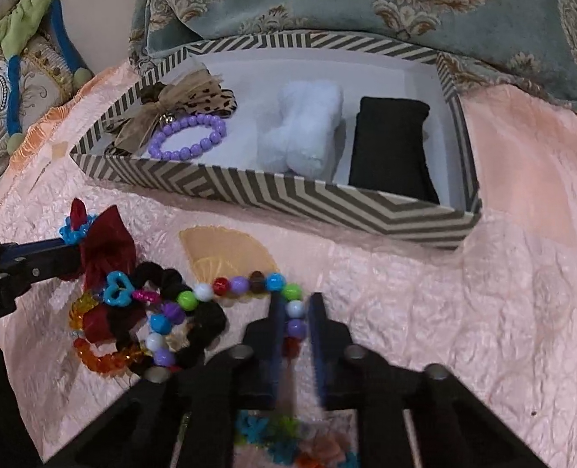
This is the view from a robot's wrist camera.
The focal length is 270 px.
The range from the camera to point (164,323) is 11 cm.
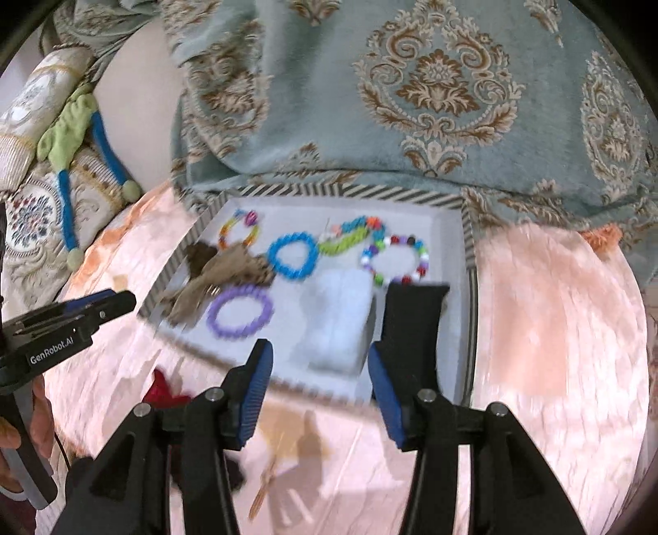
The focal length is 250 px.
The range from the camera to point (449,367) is 17 cm.
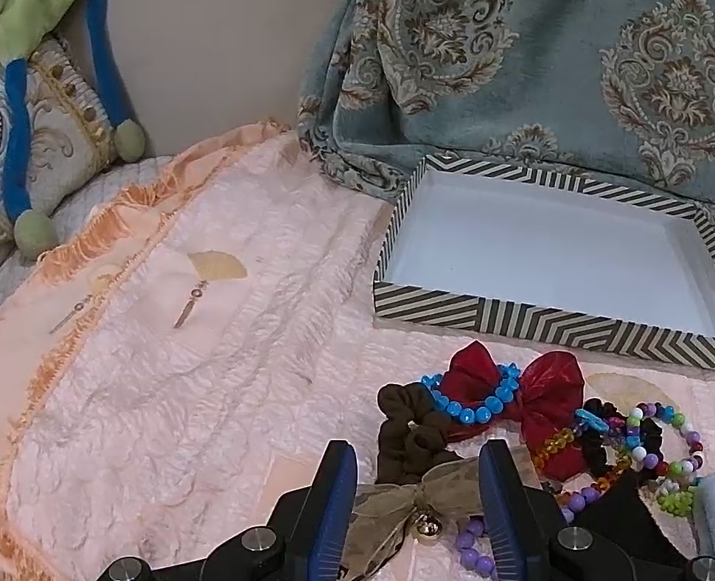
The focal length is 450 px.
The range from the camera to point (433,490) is 20 cm.
